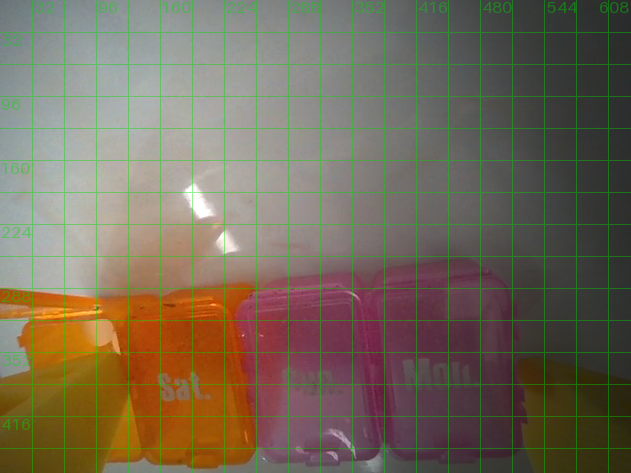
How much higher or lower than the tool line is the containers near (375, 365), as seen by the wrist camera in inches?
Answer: 0.3 inches up.
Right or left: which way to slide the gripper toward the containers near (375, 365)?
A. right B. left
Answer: A. right
